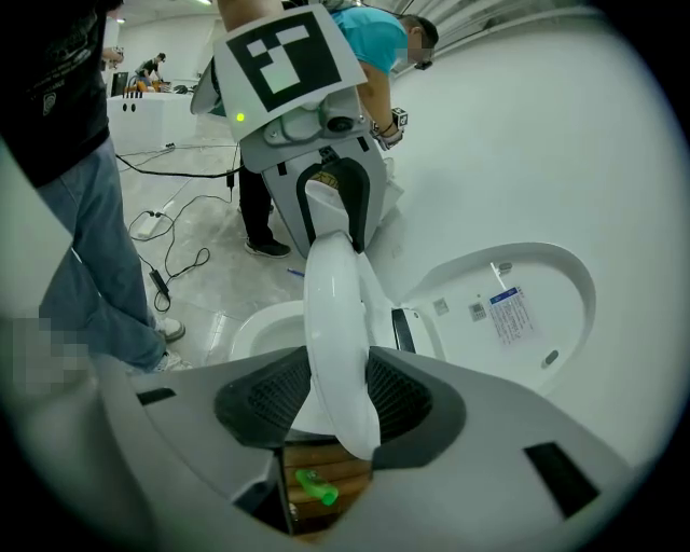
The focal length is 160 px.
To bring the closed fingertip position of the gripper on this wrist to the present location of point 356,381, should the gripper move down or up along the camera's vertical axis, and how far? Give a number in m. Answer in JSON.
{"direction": "down", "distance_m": 0.022}

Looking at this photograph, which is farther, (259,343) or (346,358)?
(259,343)

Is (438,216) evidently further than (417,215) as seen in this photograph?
No

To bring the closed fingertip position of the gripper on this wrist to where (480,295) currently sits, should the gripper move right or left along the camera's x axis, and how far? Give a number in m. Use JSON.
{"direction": "right", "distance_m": 0.401}

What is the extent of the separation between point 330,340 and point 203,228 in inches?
48.32

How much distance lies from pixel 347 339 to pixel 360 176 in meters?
0.14

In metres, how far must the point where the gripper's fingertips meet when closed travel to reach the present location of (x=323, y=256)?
0.07

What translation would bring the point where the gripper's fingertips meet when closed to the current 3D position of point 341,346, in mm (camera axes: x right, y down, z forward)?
(6, -3, -6)

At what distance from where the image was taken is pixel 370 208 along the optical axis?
0.15 meters

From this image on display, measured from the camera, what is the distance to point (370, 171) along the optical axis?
5.27 inches

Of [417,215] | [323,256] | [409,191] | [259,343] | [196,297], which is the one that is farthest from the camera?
[409,191]

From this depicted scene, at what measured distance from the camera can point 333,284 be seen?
0.12 metres

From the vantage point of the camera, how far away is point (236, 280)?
81.5 cm

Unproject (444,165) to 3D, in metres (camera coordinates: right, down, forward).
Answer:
(0.622, -0.640, 0.809)

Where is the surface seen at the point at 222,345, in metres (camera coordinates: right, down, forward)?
(-0.549, 0.346, 0.606)

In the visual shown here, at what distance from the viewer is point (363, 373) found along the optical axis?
10.2 centimetres

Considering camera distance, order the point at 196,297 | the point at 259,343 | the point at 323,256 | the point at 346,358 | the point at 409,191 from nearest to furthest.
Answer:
the point at 346,358
the point at 323,256
the point at 259,343
the point at 196,297
the point at 409,191

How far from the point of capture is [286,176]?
0.380 ft

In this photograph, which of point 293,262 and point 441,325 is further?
point 293,262

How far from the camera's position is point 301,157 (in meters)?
0.11

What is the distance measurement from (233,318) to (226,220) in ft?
2.36

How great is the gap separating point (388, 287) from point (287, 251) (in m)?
0.71

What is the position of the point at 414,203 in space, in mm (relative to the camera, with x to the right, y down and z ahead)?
(467, -437, 983)

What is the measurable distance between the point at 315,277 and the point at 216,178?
1.77 meters

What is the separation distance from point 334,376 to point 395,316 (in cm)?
45.3

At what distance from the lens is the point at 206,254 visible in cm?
79.0

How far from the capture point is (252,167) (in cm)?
10.4
